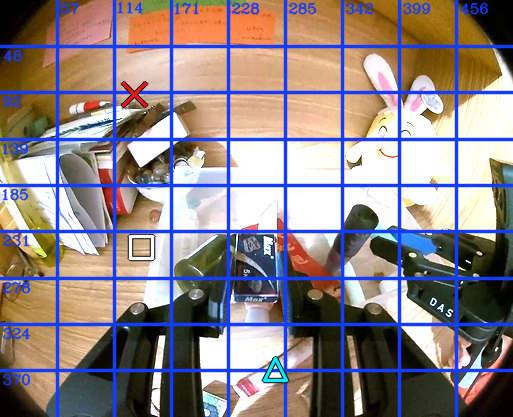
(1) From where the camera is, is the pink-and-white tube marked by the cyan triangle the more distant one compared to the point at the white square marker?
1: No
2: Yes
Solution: 1
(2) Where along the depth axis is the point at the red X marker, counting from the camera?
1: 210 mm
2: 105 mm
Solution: 1
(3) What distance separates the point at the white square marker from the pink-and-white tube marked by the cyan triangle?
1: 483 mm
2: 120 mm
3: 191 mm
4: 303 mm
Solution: 3
